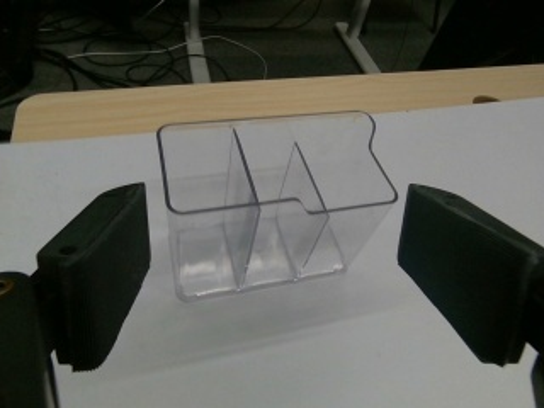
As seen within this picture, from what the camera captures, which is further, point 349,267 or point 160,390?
point 349,267

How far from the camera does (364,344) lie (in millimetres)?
246

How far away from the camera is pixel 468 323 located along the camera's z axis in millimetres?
88

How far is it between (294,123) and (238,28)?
1.66 meters

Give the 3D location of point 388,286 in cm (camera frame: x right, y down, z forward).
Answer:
(8.5, 6.0, 27.4)

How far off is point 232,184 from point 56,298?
172 mm

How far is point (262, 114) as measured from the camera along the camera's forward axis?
404mm

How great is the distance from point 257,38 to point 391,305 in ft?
5.32

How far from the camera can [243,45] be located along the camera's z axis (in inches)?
63.23

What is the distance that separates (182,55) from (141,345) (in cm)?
147.9

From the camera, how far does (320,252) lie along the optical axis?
24.1 centimetres

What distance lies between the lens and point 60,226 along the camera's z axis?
262 mm

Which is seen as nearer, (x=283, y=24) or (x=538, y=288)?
(x=538, y=288)

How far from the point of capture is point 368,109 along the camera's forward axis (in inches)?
17.13

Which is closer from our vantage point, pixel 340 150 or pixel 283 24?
pixel 340 150

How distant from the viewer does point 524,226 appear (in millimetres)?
331

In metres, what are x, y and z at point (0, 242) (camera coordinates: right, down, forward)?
(-0.191, 0.027, 0.248)
